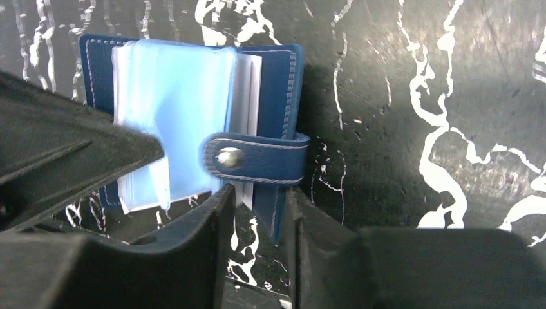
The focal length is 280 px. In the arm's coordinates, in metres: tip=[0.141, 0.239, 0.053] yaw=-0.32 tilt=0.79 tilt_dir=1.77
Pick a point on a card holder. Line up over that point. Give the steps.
Card holder: at (270, 167)
Spot straight below the gripper: (258, 190)
Gap right in the picture ≈ 0.015 m
Gap up in the picture ≈ 0.018 m
Picture right, in the arm's axes = (cos(yaw), sin(yaw)) = (cos(-0.32), sin(-0.32)) = (0.949, -0.315)
Picture up, in the arm's axes = (-sin(yaw), cos(yaw)) = (0.315, 0.949)
Move = gap right × picture right + gap up × picture up = 0.015 × (0.949, -0.315) + 0.018 × (0.315, 0.949) = (0.020, 0.012) m
New position = tip + move = (0.141, 0.239) + (0.020, 0.012) = (0.161, 0.251) m
Distance to move = √(0.020² + 0.012²) = 0.023 m
Lined up before moving (within 0.02 m)? 0.023 ≥ 0.02, so no
